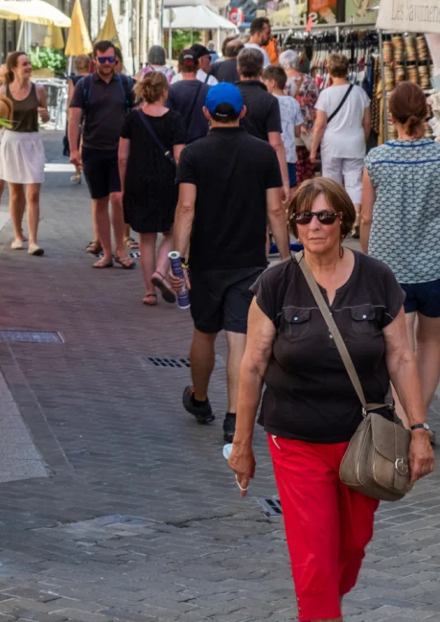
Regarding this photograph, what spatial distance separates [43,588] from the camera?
5918 mm

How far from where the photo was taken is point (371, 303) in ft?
16.3

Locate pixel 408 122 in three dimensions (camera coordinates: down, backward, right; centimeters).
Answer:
(-91, -764, 91)

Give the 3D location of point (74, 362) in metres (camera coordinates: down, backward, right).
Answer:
(0.34, -10.50, -0.96)

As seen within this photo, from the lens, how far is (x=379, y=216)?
25.2 ft

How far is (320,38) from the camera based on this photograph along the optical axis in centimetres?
1835

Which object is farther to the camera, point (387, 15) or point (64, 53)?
point (64, 53)

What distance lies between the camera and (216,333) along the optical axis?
28.0 feet

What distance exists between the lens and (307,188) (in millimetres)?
5034

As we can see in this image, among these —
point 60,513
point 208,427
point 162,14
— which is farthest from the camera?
point 162,14

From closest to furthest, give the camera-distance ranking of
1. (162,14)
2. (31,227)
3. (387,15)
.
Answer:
(387,15) < (31,227) < (162,14)

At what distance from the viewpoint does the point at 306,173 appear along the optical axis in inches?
648

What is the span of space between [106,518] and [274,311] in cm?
220

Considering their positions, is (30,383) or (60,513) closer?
(60,513)

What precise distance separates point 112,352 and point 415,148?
384 centimetres

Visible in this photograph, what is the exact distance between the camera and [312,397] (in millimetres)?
4927

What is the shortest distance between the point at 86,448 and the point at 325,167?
24.1 feet

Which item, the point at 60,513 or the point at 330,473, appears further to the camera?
the point at 60,513

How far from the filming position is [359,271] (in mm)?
5020

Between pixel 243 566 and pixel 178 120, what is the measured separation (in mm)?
6467

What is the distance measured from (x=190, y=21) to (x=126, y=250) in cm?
5460

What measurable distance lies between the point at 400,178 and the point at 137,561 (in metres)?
2.38

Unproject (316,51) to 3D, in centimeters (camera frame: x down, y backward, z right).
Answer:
(-304, -1859, 113)
